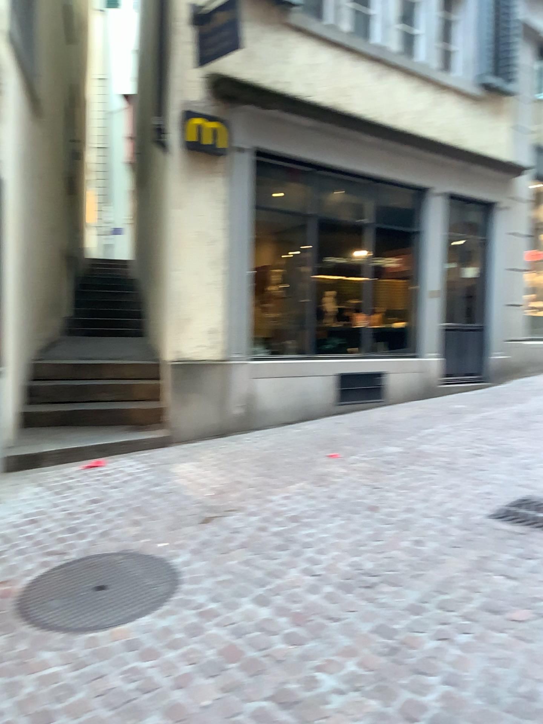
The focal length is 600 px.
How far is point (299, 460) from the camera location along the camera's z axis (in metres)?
4.61

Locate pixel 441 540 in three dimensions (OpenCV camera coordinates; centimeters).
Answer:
(89, 97, 313)

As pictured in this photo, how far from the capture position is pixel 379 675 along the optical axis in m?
2.06

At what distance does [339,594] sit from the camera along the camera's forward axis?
262cm

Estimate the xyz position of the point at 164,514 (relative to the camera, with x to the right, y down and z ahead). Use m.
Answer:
(-0.64, 0.96, 3.60)

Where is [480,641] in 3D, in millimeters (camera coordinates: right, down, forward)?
(770, 1053, 2205)

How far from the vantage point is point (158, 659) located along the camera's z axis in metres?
2.22

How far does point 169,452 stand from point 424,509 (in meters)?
2.19

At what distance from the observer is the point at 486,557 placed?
2924 mm

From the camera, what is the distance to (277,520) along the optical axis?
11.4 ft

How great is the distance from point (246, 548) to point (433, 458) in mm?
2002

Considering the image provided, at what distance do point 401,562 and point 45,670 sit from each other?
5.30 feet

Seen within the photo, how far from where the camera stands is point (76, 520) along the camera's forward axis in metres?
3.54

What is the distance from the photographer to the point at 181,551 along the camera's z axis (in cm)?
311

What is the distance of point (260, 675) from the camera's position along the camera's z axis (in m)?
2.10

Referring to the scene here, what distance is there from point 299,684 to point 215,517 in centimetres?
156

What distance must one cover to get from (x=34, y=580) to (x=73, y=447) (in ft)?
6.90
